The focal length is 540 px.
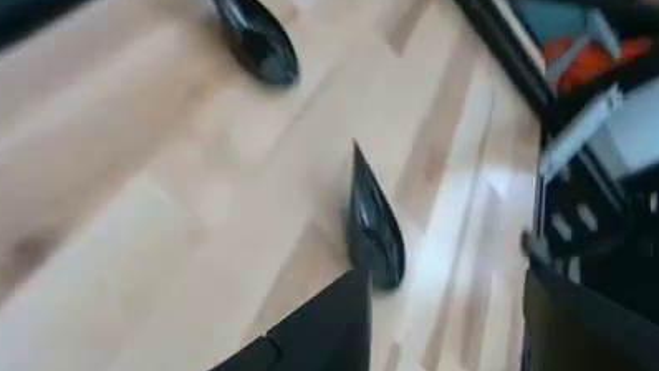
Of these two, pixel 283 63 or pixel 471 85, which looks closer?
pixel 283 63

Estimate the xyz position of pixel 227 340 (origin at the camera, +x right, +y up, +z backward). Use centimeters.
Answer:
(-4.8, -7.5, -26.5)

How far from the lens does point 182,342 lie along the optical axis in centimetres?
25.1

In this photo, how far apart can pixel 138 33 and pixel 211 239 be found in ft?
0.39

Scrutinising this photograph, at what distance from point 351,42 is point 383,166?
115 millimetres

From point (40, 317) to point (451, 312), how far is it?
0.27 m

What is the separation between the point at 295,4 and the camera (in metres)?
0.42

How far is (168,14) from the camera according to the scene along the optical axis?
326 mm

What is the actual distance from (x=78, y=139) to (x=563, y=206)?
69.3cm

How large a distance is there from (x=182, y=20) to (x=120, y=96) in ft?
0.25

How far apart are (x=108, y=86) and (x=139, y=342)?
4.93 inches

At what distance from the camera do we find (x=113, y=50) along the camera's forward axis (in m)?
0.29

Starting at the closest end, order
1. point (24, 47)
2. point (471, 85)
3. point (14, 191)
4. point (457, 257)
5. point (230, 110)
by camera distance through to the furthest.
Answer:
1. point (14, 191)
2. point (24, 47)
3. point (230, 110)
4. point (457, 257)
5. point (471, 85)

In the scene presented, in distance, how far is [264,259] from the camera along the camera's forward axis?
30.0cm

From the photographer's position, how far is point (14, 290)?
21.8 cm

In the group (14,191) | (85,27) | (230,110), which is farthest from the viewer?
(230,110)

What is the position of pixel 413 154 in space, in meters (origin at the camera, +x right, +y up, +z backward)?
(0.072, 0.026, -0.451)

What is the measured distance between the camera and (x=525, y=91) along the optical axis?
70.6cm

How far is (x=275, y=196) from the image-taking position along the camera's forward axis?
1.067 feet

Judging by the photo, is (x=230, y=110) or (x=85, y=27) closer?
(x=85, y=27)

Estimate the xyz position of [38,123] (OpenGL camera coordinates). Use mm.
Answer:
(-124, 27, -251)

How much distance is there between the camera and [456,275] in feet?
1.39

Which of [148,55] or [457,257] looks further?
[457,257]
